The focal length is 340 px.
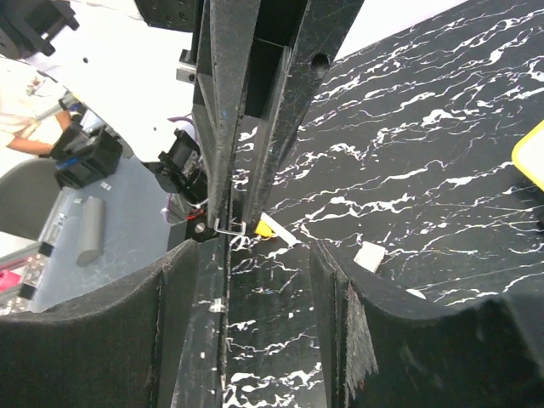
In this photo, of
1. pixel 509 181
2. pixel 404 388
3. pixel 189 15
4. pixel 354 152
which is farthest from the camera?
pixel 354 152

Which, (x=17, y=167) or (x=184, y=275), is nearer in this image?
(x=184, y=275)

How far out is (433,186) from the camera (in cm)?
43.8

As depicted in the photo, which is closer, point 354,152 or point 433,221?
point 433,221

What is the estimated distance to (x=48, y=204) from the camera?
3.967ft

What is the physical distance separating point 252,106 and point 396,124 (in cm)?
40.0

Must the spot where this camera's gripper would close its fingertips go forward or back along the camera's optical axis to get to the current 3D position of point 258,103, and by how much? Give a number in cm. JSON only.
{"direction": "forward", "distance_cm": 3.8}

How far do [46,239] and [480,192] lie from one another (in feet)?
3.068

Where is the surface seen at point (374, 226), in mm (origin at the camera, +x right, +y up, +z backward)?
(135, -26, -445)

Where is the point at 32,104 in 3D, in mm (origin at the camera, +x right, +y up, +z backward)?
(-925, 394, -1275)

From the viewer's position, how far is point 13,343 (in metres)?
0.043

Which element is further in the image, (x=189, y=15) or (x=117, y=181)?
(x=117, y=181)

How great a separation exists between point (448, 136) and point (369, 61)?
0.258 meters

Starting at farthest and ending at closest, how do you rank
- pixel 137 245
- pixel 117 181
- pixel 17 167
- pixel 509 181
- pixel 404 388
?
pixel 17 167, pixel 117 181, pixel 137 245, pixel 509 181, pixel 404 388

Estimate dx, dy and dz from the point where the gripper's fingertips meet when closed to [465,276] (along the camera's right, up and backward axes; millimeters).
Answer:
(218, -59, -212)

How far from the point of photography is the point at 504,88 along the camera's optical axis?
470 mm

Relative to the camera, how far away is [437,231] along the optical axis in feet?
1.320

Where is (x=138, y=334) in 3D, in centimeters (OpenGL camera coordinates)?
(-3.1, -3.0, -7.8)

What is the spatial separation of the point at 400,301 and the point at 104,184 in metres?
0.911

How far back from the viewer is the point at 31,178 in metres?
1.145

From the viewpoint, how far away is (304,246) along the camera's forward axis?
1.563ft

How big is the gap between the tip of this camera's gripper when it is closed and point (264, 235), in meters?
0.366

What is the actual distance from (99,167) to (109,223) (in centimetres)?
18.2

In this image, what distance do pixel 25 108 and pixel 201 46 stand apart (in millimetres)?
1735

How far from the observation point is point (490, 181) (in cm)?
40.7

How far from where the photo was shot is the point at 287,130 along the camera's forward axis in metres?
0.145

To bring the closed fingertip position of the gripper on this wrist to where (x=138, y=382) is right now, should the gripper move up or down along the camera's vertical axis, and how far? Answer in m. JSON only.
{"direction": "down", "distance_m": 0.024}
